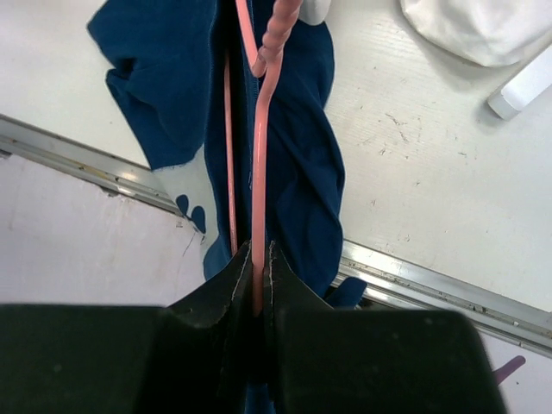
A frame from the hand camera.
1. How far away from the viewer does the t-shirt at [302, 165] sit? Roughly is fine. Reply in plain English.
The range from the camera to the t-shirt at [302, 165] is 35cm.
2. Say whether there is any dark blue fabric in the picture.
Yes, there is dark blue fabric in the picture.
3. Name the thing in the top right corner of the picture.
It is a piece of white cloth.
4. For the log: distance between the spot at [45, 233] and the t-shirt at [302, 165]? Roughly is fine. Reply in plain English.
Between the spot at [45, 233] and the t-shirt at [302, 165], the distance is 35cm.
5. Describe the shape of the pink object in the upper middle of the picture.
Long and thin, with a twisted section
